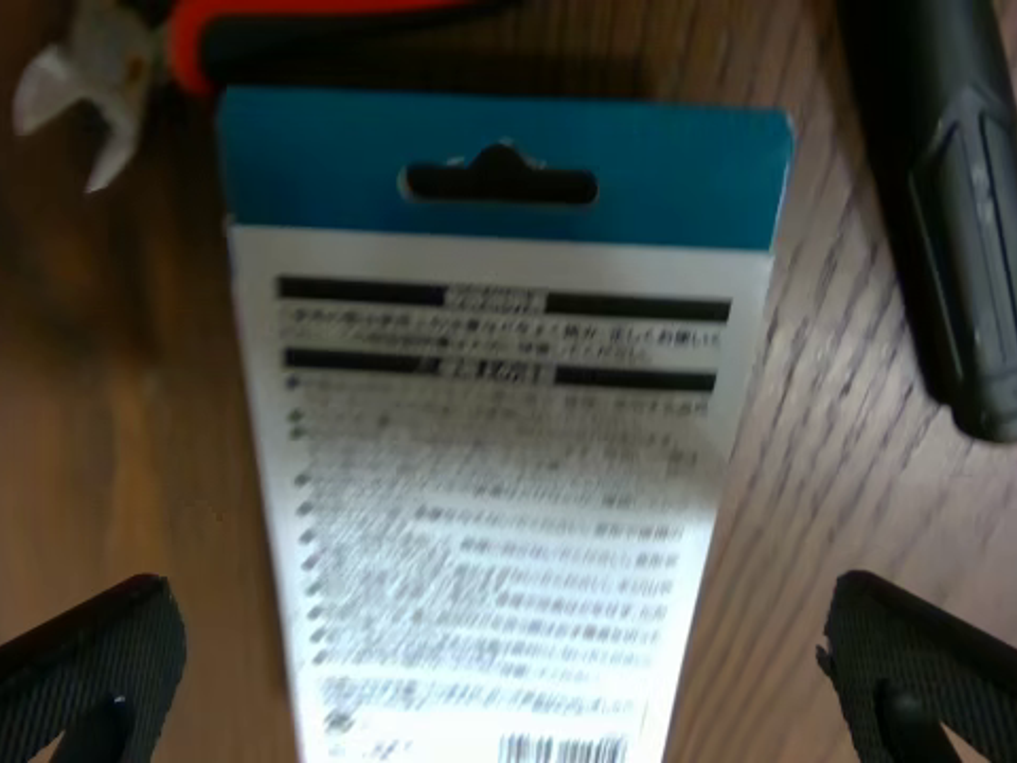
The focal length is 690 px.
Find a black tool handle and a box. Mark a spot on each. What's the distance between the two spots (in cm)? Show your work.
Black tool handle: at (924, 43), depth ~ 9.1 cm
Box: at (501, 251), depth ~ 9.4 cm
Gap in the image plane ~ 6.3 cm
Depth gap = 9.4 - 9.1 = 0.3 cm
Total distance = sqrt(gap in the image plane**2 + depth gap**2) = sqrt(6.3**2 + 0.3**2) = 6.3 cm
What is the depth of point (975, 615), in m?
0.141
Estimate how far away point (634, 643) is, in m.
0.124
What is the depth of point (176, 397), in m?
0.136
